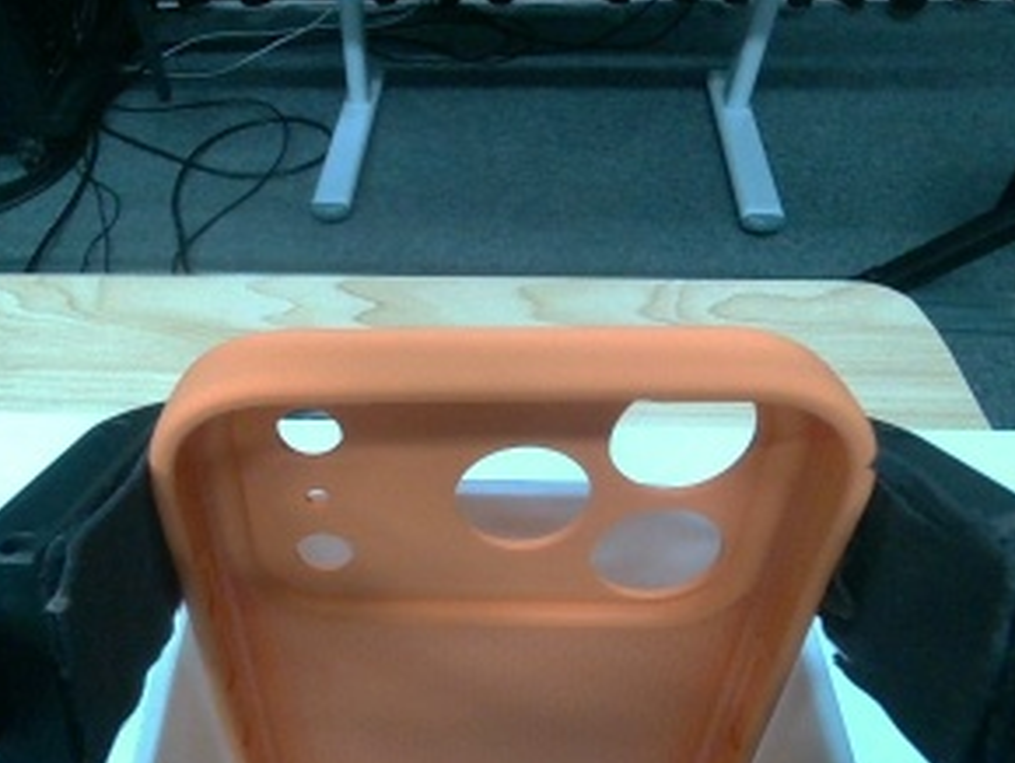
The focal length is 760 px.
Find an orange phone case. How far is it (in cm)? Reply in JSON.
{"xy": [481, 670], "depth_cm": 9.7}
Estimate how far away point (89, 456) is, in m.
0.079
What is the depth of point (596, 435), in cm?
8.1
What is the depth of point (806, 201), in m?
1.347
